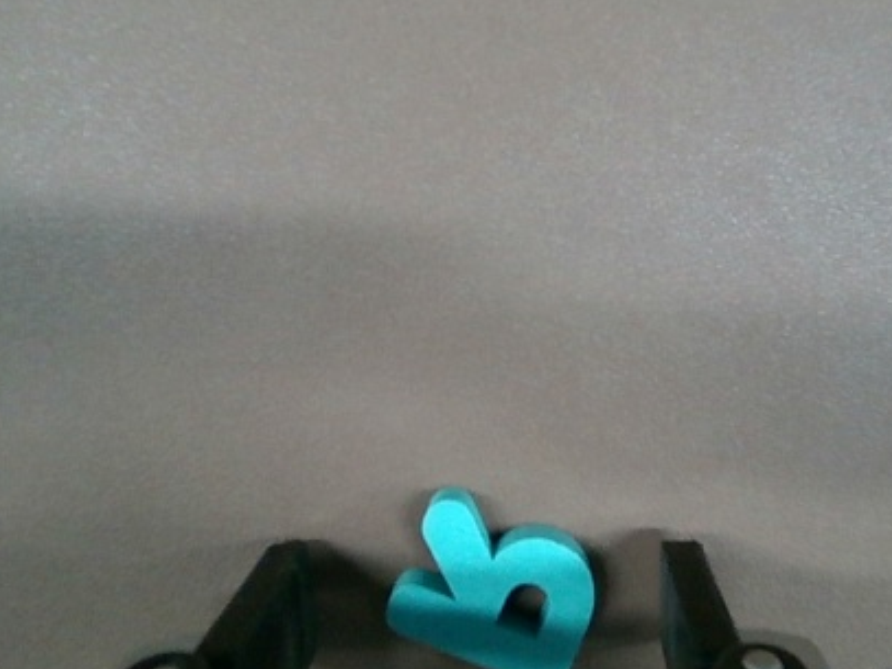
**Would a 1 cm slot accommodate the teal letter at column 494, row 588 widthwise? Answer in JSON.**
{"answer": false}

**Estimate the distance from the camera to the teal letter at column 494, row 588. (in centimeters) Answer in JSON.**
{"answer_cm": 14.8}

